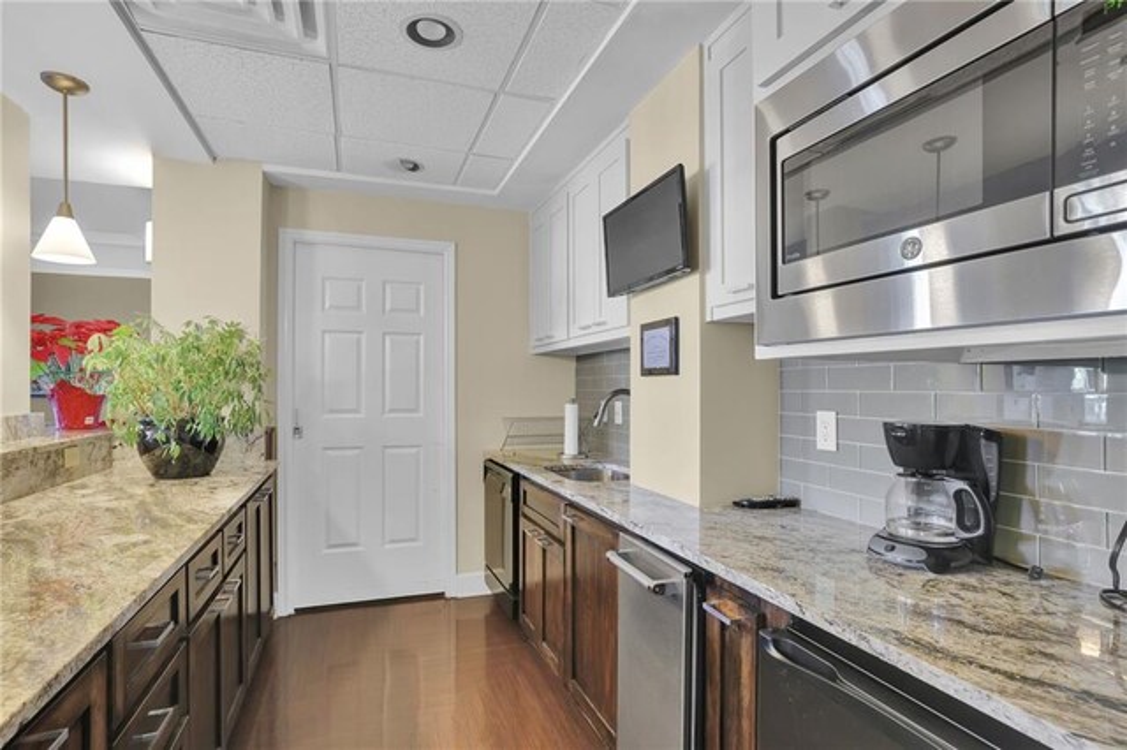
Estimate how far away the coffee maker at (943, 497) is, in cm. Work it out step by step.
Edges: (936, 423), (936, 573)
True size: about 32.9 cm
Size in pixels = 573 - 423 = 150 px
Focal length: about 600 px
Distance from the camera = focal length * true size / size in pixels = 600 * 32.9 / 150 = 131.6 cm
